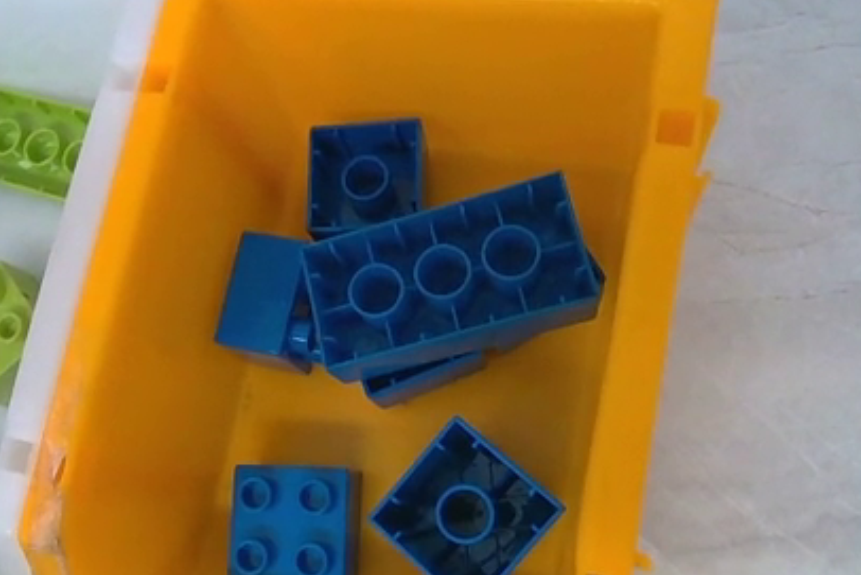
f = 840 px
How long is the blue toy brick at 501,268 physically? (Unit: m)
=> 0.065
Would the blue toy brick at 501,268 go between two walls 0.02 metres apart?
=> No
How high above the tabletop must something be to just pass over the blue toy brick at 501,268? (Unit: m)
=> 0.052
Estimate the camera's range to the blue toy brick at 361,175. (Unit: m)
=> 0.232
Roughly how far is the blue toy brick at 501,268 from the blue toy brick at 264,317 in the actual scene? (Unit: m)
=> 0.063
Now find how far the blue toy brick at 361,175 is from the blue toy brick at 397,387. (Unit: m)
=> 0.061
